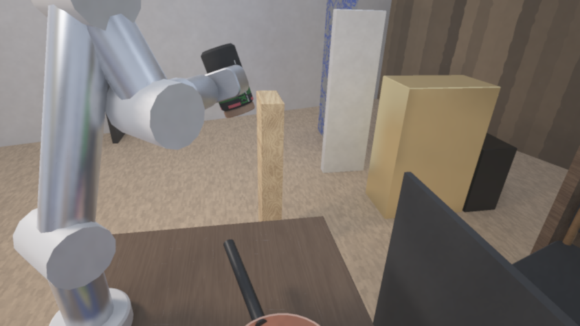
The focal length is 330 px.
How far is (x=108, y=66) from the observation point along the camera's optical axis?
0.437 m

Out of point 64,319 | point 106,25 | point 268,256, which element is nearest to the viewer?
point 106,25

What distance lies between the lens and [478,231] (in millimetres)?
2115

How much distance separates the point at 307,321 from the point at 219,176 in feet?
7.357

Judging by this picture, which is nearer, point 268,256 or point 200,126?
point 200,126

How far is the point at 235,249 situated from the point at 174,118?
27.6 cm

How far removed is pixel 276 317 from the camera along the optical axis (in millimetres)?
517

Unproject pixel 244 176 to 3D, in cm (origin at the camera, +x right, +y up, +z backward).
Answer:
(-37.1, -11.3, -267.0)

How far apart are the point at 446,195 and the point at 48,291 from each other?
92.15 inches

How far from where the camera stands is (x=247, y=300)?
0.535m

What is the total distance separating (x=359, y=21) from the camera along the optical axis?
2273 millimetres

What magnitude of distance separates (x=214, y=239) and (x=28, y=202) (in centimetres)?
215.2

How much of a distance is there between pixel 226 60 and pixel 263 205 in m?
1.064

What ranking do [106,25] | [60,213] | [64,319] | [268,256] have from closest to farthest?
[106,25] < [60,213] < [64,319] < [268,256]

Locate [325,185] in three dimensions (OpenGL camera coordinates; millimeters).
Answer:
(282, -180, -2578)

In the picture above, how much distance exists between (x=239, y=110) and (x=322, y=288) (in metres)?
0.413

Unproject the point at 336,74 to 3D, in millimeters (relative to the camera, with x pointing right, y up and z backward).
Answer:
(344, 653, -2409)

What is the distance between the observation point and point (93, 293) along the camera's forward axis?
1.731 feet

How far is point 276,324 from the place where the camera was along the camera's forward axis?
52.4cm

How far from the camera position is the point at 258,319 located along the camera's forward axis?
507 mm

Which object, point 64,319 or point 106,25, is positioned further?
point 64,319

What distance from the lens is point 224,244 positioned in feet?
2.045

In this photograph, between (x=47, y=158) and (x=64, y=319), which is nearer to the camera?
(x=47, y=158)
